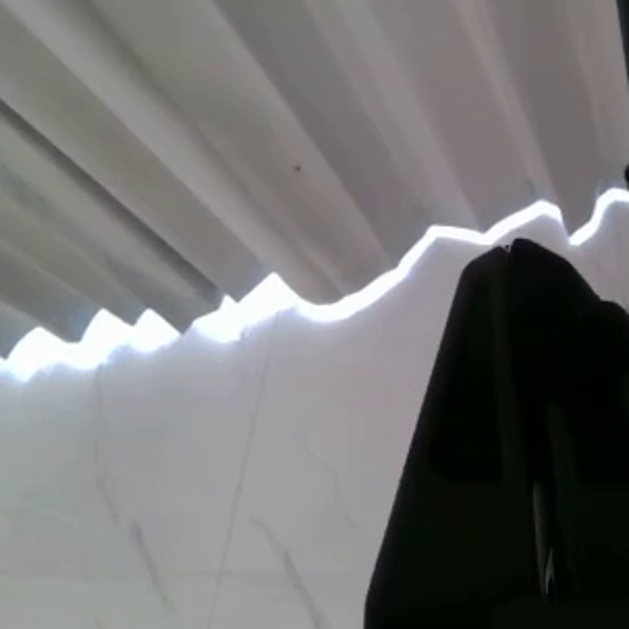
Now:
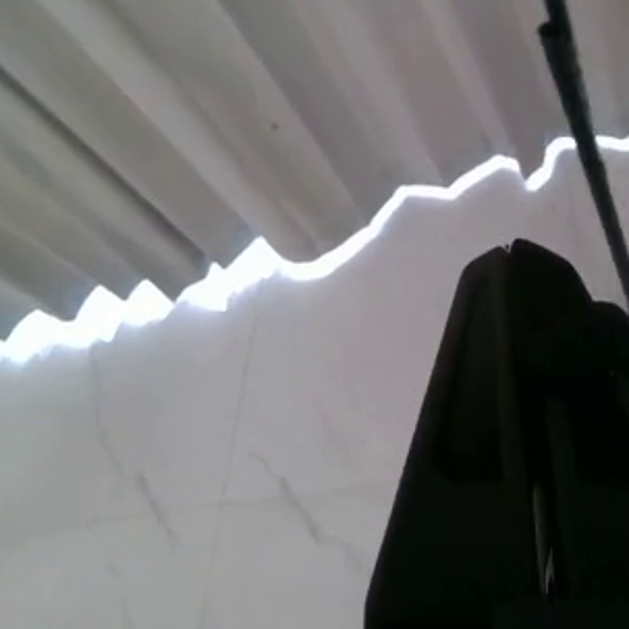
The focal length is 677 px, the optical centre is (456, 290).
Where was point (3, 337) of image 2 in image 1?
[3, 354]
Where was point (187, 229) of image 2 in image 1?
[198, 262]
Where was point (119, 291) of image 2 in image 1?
[125, 317]
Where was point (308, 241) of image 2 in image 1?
[328, 283]
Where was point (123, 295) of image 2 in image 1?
[130, 321]
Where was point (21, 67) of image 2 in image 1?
[16, 98]
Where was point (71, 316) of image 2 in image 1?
[76, 337]
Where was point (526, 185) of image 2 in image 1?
[570, 238]
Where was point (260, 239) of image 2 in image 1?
[275, 276]
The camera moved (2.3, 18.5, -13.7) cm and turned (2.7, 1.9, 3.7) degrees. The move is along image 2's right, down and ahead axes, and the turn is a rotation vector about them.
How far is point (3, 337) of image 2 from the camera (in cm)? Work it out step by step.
In image 1: (3, 354)
Lens distortion: too large to triangulate
Depth ≈ 177.9 cm
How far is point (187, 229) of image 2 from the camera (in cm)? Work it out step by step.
In image 1: (198, 262)
Lens distortion: small
Without the rotation = (198, 262) rotated by (-2.7, -1.9, -3.7) degrees = (172, 311)
Shift in y = 311 − 229 = 82 px
Pixels from centre = 311 − 290 = 21 px
Depth = (focal length × move down − pixels from centre × move ahead) ÷ shift = (677 × 18.5 − 21 × (-13.7)) ÷ 82 = (12524.5 − (-287.7)) ÷ 82 = 12812.2 ÷ 82 = 156.2 cm
